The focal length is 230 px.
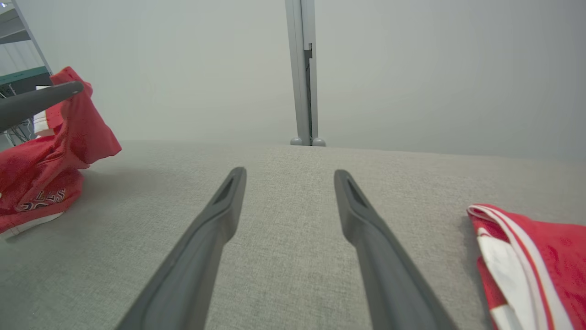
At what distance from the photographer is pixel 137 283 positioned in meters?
0.186

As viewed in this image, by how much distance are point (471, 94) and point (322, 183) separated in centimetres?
47.7

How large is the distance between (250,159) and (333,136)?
1.217 feet

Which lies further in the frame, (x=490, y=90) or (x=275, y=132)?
(x=275, y=132)

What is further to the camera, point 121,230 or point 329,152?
point 329,152

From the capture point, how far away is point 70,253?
221mm

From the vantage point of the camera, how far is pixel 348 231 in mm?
84

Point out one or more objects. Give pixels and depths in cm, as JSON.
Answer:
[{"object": "pale post", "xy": [301, 68], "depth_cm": 59.7}]

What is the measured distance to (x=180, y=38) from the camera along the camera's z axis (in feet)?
2.088

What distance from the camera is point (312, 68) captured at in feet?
1.932

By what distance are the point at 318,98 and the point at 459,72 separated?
0.331 metres

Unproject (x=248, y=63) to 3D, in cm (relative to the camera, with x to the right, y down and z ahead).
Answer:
(-11.9, -27.6, 62.1)

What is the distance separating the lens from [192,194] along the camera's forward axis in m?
0.288

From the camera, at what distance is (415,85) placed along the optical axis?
535mm

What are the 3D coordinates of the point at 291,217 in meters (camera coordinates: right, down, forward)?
(0.000, 0.057, 0.235)

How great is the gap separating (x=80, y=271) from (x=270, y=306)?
18.8 cm

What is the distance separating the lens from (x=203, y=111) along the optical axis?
2.438 feet

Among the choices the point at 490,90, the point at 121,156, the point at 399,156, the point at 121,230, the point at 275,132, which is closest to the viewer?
the point at 121,230
